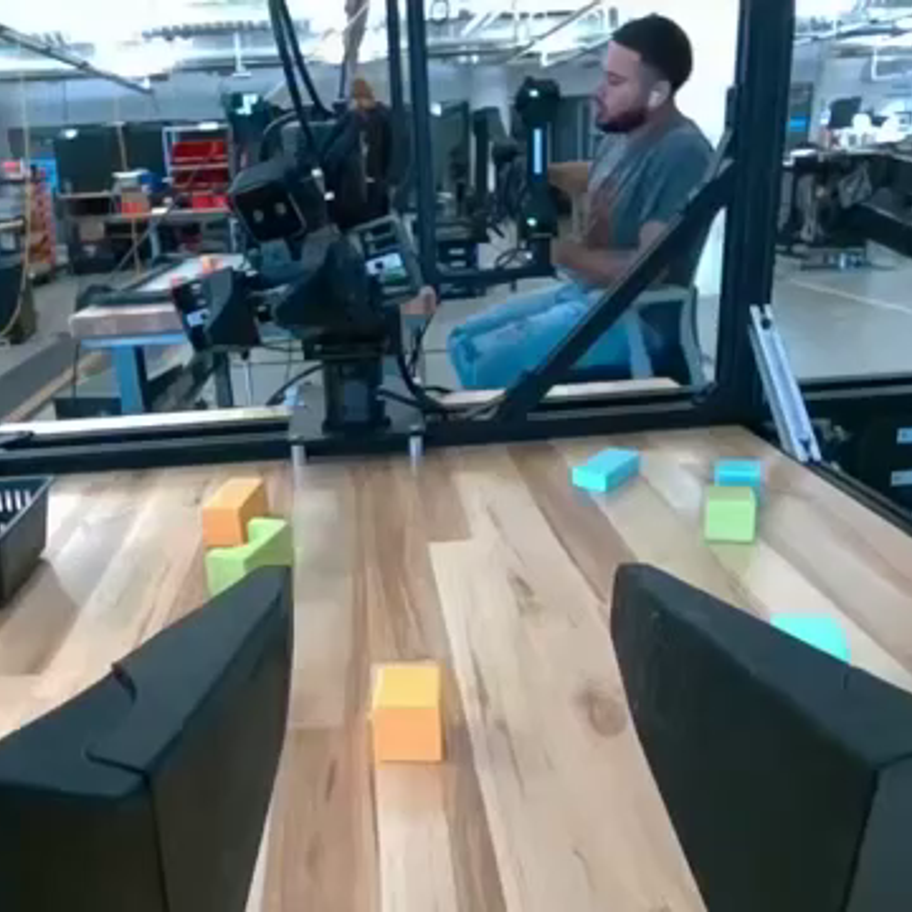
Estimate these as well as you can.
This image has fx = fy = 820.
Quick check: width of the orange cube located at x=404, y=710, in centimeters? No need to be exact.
3 cm.
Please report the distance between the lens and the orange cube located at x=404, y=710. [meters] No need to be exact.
0.36 m.
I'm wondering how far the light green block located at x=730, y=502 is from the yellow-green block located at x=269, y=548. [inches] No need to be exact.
12 in.
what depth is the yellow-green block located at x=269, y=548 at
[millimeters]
528 mm.
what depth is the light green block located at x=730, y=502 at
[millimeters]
544 mm.
